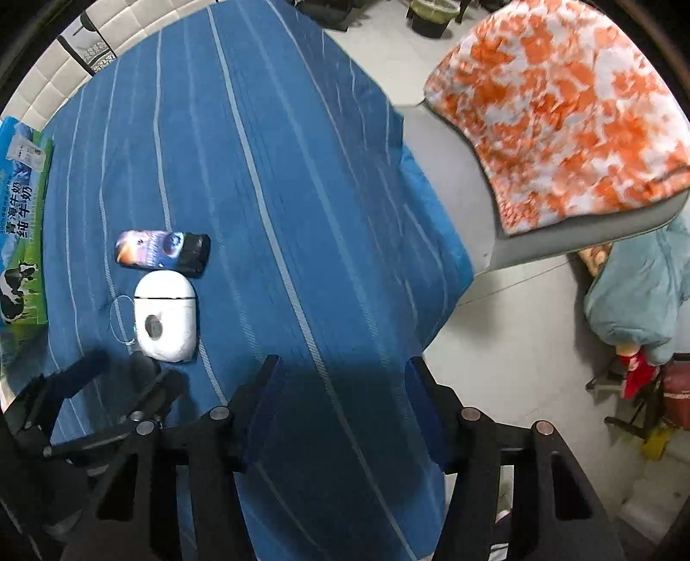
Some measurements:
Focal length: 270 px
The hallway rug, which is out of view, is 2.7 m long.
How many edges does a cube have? A cube has 12 edges.
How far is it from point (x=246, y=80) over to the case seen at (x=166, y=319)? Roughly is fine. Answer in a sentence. That's roughly 19 cm.
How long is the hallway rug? The hallway rug is 2.7 m long.
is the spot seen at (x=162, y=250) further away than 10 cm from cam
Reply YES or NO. YES
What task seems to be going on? The gripper seems to be getting ready to pick up a small item from the cloth-covered surface.
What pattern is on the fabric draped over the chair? Orange and white floral-like blotches
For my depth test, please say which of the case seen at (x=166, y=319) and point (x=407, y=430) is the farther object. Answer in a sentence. Point (x=407, y=430) lies farther out.
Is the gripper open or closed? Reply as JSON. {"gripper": "open"}
